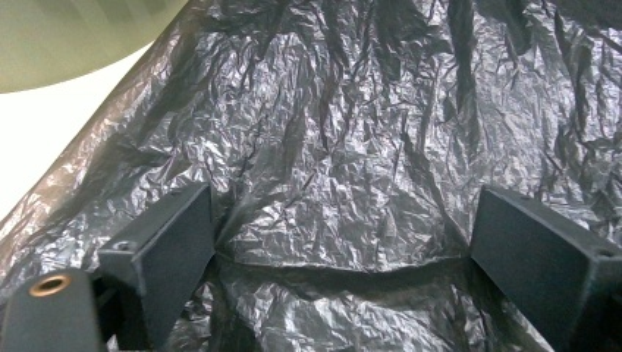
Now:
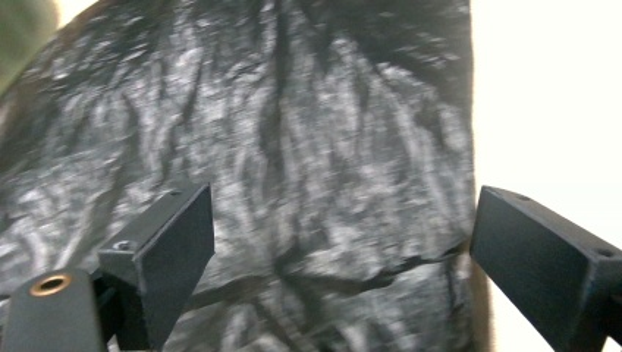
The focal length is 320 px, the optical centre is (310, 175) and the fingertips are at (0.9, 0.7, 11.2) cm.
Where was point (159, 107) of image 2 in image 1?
[327, 59]
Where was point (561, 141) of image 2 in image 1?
out of view
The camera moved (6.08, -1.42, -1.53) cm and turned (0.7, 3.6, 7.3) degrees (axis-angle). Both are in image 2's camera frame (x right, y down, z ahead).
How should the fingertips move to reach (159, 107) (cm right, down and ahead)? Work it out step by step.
In image 1: (327, 59)
Lens distortion: small
Without the rotation = (327, 59) rotated by (-0.7, -3.6, -7.3) degrees = (292, 63)
Shift in x = 292 − 159 = 133 px
Pixels from centre = 292 − 310 = -18 px
Depth = (focal length × move right − pixels from centre × move ahead) / shift = (320 × 6.08 − (-18) × (-1.53)) / 133 = (1945.6 − 27.54) / 133 = 1918.06 / 133 = 14.4 cm
Right of the camera = (x − centre x) × depth / focal length = (159 − 310) × 14.4 / 320 = -6.8 cm
Down from the camera = (y − centre y) × depth / focal length = (107 − 175) × 14.4 / 320 = -3.1 cm
From the fingertips = (right, down, depth) − fingertips = (-6.8, -3.1, 14.4) − (0.9, 0.7, 11.2) = (-7.7, -3.8, 3.2) cm
Between the fingers? no
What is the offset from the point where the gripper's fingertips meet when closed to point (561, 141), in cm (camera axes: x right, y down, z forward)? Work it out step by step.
In image 1: out of view, so can't triangulate
Depth ≈ 13.9 cm
Right of the camera = (x − centre x) × depth / focal length = (561 − 310) × 13.9 / 320 = 10.9 cm
Down from the camera = (y − centre y) × depth / focal length = (141 − 175) × 13.9 / 320 = -1.5 cm
From the fingertips = (right, down, depth) − fingertips = (10.9, -1.5, 13.9) − (0.9, 0.7, 11.2) = (10.0, -2.2, 2.7) cm
Between the fingers? no
